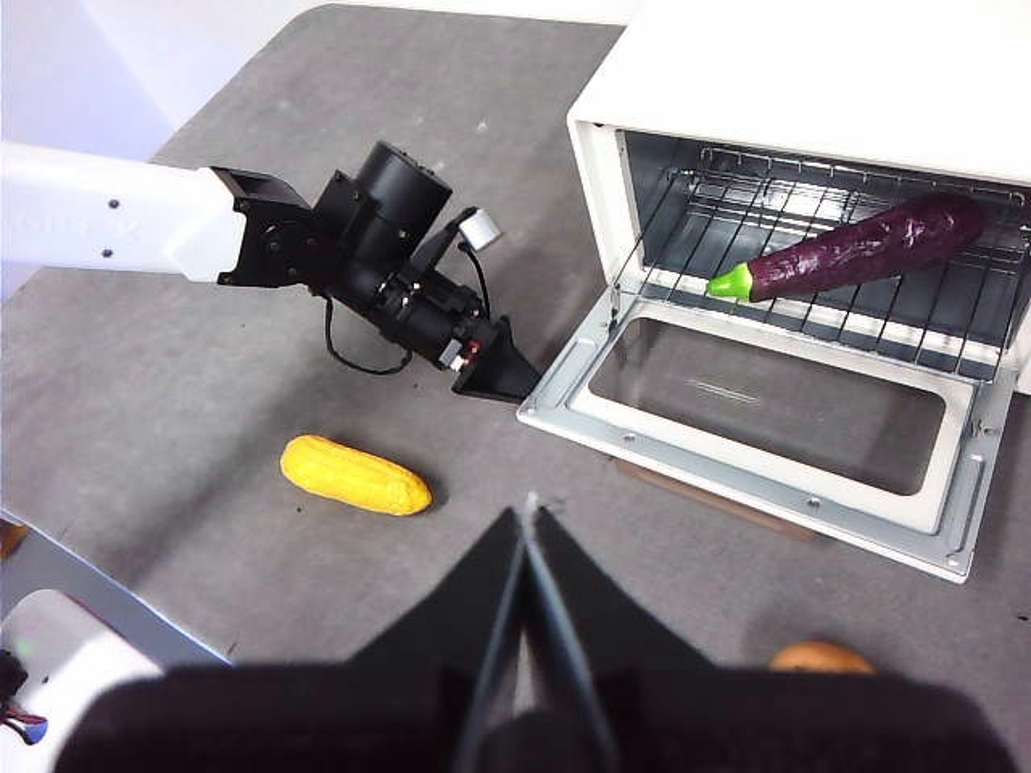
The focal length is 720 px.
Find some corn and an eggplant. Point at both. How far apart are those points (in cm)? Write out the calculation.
Corn: pixel (334, 471), depth ≈ 55.8 cm
Eggplant: pixel (922, 232), depth ≈ 44.6 cm
Gap across the image ≈ 42.1 cm
Depth gap = 55.8 - 44.6 = 11.2 cm
Straight-line distance = √(gap across the image² + depth gap²) = √(42.1² + 11.2²) = 43.6 cm
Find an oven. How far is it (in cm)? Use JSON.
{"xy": [738, 129], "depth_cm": 41.9}
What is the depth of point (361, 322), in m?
0.691
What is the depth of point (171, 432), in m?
0.673
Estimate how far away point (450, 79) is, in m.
0.877
